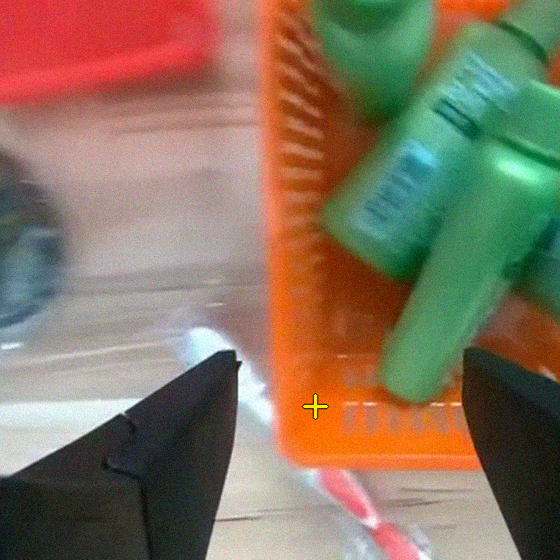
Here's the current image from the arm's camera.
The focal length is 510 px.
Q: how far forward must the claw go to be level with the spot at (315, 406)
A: 4.1 cm forward.
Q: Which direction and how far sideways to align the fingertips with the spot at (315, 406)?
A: My estimate is 0.9 cm to the left.
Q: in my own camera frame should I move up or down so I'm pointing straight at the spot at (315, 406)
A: Move the hand down.
